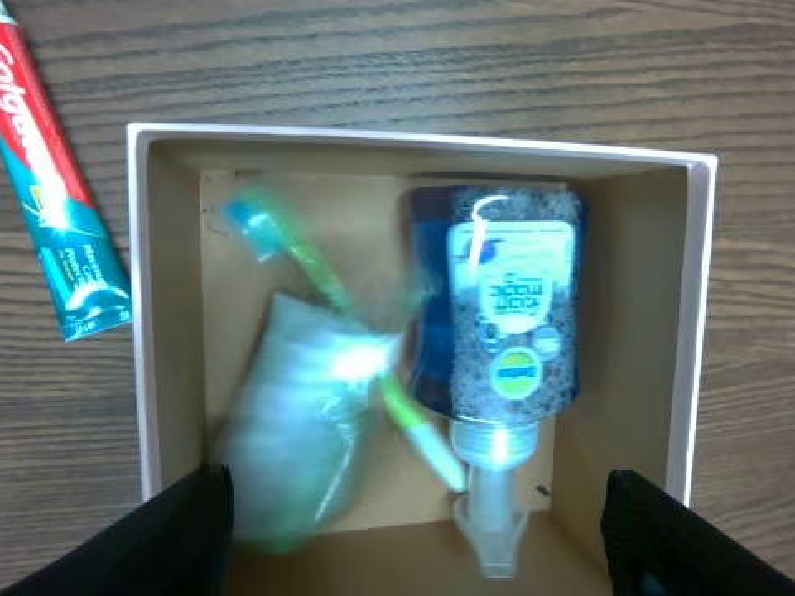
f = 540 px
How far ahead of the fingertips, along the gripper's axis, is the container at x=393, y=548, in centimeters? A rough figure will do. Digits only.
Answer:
11
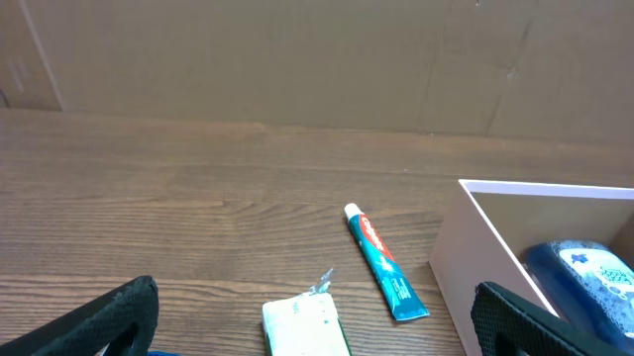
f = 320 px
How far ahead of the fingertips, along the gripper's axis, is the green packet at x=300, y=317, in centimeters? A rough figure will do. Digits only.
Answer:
10
